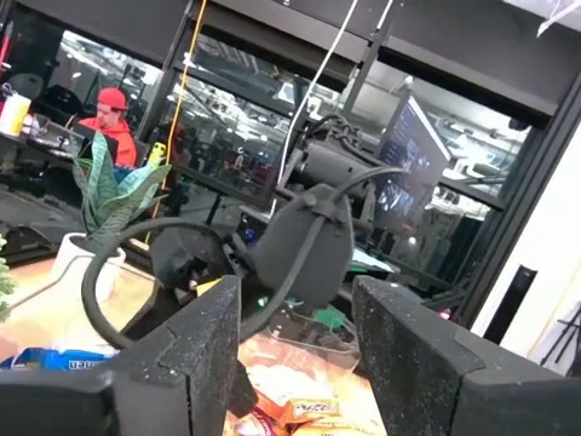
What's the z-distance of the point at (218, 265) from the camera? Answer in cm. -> Looks like 29.1 cm.
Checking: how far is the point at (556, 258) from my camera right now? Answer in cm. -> Depth: 317.1 cm.
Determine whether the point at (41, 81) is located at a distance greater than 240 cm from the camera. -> Yes.
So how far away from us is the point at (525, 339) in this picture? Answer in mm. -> 3219 mm or so.
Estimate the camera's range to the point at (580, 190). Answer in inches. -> About 123.7 in.
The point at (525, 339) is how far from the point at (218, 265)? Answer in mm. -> 3613 mm
